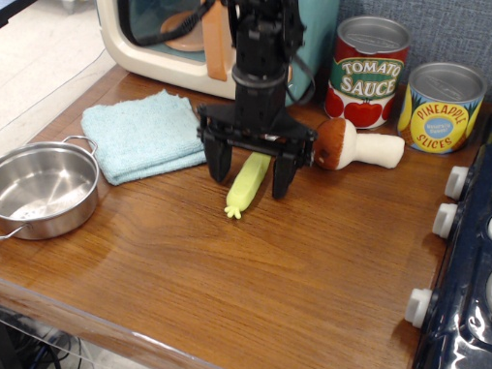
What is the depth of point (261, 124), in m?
0.454
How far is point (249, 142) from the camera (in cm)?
48.0
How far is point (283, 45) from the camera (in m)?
0.404
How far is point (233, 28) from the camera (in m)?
0.417
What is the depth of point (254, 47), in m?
0.411
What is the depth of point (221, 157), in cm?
49.7
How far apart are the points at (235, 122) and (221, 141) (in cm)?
2.6
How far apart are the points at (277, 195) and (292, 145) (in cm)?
5.0
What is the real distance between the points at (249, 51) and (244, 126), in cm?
6.5
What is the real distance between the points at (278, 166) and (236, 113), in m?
0.054
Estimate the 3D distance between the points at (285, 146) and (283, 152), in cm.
0.8
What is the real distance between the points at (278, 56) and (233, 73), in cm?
3.5
